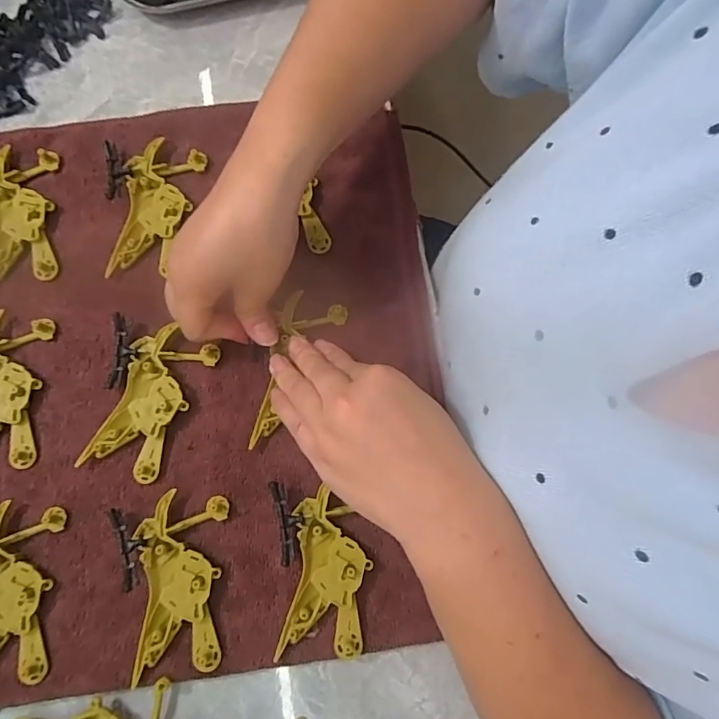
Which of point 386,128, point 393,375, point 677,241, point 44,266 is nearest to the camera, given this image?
point 677,241

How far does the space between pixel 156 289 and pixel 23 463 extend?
0.461ft

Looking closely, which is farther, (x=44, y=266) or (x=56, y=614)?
(x=44, y=266)

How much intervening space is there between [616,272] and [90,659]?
0.342 m

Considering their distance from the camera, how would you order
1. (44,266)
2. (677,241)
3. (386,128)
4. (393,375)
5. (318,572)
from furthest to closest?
(386,128) → (44,266) → (318,572) → (393,375) → (677,241)

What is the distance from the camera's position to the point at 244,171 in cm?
25.5

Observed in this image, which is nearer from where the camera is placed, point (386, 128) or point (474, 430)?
point (474, 430)

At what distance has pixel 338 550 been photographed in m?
0.292

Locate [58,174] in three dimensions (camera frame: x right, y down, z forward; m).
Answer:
(-0.221, -0.135, 0.354)

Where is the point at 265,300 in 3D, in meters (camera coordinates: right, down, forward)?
(-0.058, -0.035, 0.298)

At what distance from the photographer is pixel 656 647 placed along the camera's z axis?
20.6 cm

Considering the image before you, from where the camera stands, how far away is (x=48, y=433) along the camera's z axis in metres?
0.309

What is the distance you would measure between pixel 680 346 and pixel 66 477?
1.095 feet

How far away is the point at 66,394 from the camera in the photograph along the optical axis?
0.316m

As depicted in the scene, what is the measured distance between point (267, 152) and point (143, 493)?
217mm

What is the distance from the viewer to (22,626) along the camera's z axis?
272mm

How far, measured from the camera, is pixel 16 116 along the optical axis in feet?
1.212

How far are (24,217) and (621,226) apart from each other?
36.5 cm

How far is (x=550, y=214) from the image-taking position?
0.233 metres

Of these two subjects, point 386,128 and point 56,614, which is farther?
point 386,128

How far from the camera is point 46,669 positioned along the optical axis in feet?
0.887

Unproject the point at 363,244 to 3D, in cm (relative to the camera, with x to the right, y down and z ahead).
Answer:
(0.2, -8.2, 35.7)

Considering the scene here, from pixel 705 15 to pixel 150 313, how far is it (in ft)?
1.037
